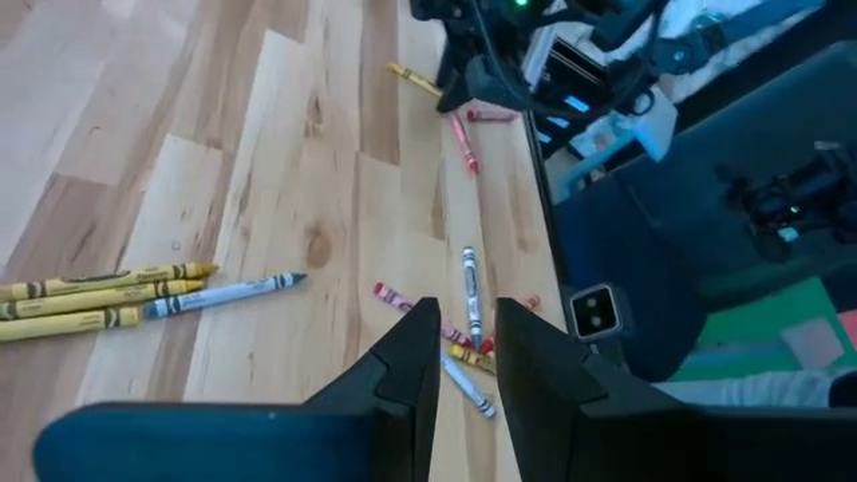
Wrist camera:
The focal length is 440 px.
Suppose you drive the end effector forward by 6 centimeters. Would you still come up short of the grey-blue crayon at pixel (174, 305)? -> yes
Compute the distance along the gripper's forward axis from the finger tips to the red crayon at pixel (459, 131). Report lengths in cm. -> 37.6 centimeters forward.
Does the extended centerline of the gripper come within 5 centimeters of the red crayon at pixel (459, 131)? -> yes
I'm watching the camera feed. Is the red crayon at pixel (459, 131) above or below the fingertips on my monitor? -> In the camera image, the red crayon at pixel (459, 131) is above the fingertips.
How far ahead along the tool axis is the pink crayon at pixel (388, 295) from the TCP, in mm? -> 192 millimeters more.
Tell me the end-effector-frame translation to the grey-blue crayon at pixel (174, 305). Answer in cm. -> It's 15.0 centimeters to the left, 5.6 centimeters down and 11.2 centimeters forward in the gripper's frame.
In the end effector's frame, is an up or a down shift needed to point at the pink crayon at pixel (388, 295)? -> For pointing at the pink crayon at pixel (388, 295), the required vertical shift in the tool frame is down.
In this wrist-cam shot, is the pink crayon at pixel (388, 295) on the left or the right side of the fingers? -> Left for the pink crayon at pixel (388, 295).
